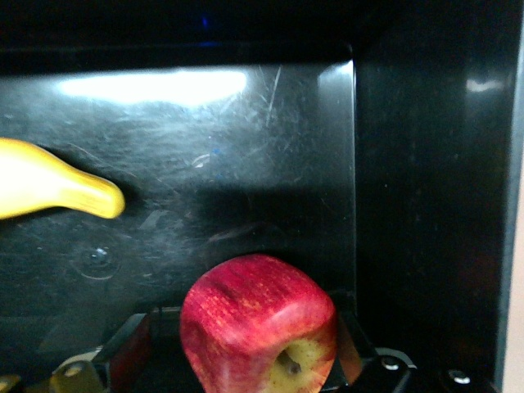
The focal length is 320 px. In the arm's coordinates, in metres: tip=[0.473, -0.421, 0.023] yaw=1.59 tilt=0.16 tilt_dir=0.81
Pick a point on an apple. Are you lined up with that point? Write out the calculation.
Apple: pixel (258, 322)
Where the gripper would land: (244, 320)
Gap right in the image ≈ 0.004 m
Gap up in the image ≈ 0.019 m
Image right, in the arm's axes = (cos(yaw), sin(yaw)) = (cos(1.59), sin(1.59)) = (-0.019, 1.000)
Image up, in the arm's axes = (-sin(yaw), cos(yaw)) = (-1.000, -0.019)
Move = gap right × image right + gap up × image up = 0.004 × (-0.019, 1.000) + 0.019 × (-1.000, -0.019) = (-0.019, 0.004) m
Goal = tip + move = (0.473, -0.421) + (-0.019, 0.004) = (0.454, -0.417) m
Distance to move = √((-0.019)² + 0.004²) = 0.019 m
Lined up (within 0.02 m)? 0.019 < 0.02, so yes
